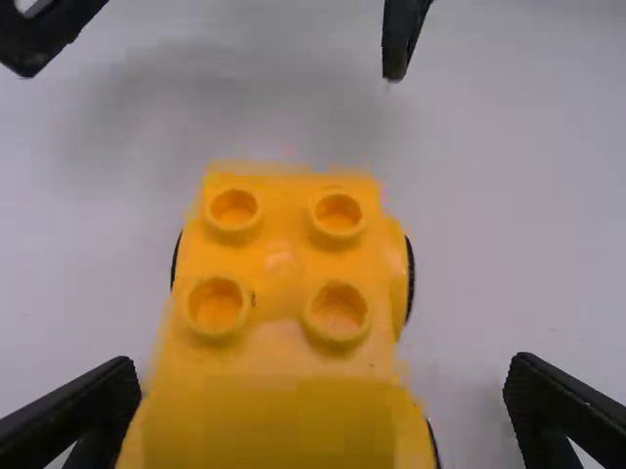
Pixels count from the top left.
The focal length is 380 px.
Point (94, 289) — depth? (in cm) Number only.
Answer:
11.8
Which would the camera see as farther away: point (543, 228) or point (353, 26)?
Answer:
point (353, 26)
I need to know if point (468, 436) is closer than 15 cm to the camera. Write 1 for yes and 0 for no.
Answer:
1
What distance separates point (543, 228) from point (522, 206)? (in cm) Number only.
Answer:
1.1
